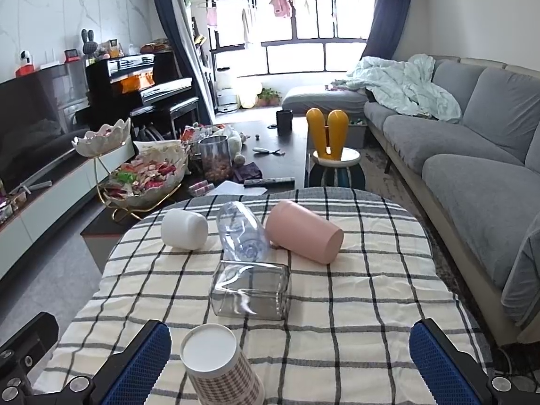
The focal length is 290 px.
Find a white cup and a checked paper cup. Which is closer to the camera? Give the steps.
White cup: at (184, 229), depth ≈ 46.2 cm
Checked paper cup: at (222, 375), depth ≈ 21.4 cm
Comparison: 21.4 < 46.2
Closer to the camera: checked paper cup
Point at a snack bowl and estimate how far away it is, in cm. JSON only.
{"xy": [149, 179], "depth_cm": 77.8}
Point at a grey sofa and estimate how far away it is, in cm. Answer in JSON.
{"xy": [521, 179], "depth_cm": 85.2}
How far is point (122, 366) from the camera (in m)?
0.072
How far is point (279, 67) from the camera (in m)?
4.143
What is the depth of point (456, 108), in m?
1.636
